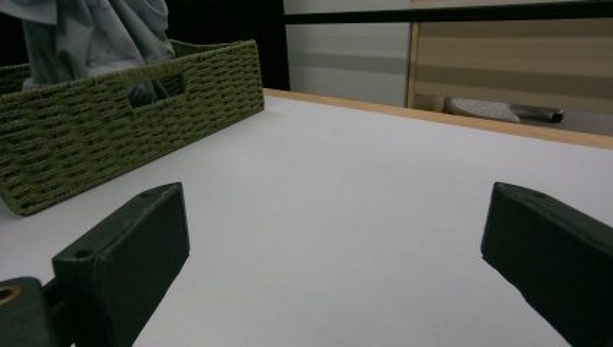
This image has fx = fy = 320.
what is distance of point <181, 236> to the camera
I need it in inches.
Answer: Roughly 3.5 inches
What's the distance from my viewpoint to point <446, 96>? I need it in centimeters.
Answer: Roughly 146.2 centimeters
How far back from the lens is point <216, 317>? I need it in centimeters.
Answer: Roughly 20.8 centimeters
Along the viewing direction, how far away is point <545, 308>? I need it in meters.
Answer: Roughly 0.076 meters
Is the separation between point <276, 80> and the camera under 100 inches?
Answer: Yes
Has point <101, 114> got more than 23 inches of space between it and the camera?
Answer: No
